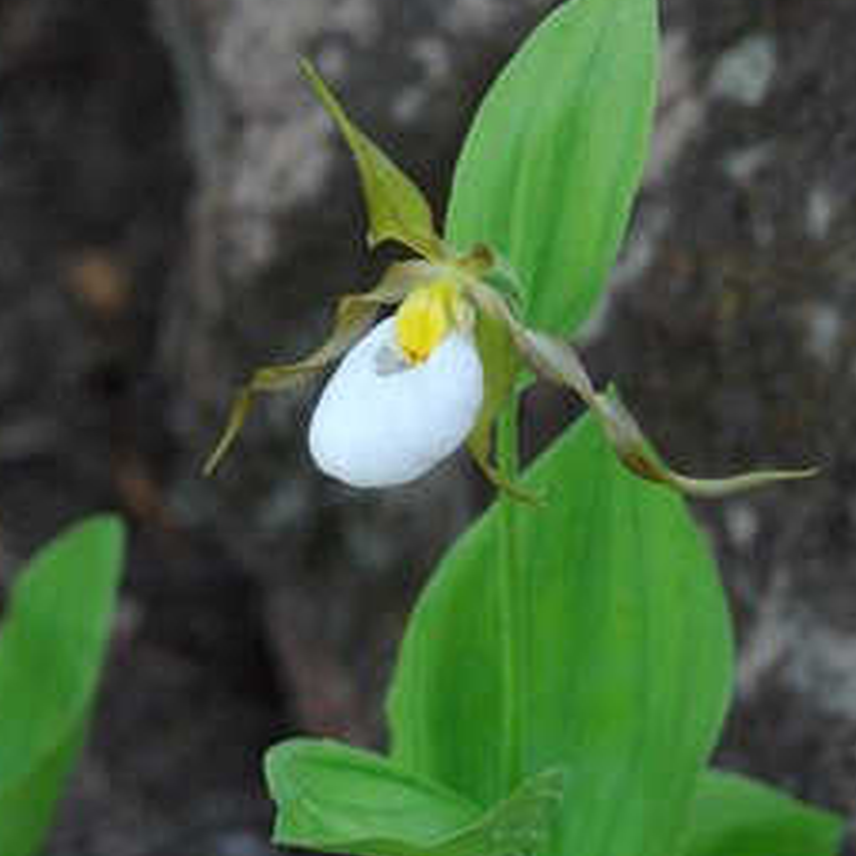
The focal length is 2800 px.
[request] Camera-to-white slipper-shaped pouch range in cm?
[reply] 32.1
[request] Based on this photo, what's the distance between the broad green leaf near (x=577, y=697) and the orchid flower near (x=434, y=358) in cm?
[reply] 7.6
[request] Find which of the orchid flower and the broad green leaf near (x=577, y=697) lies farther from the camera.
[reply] broad green leaf
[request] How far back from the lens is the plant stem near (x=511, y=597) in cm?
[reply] 35.5
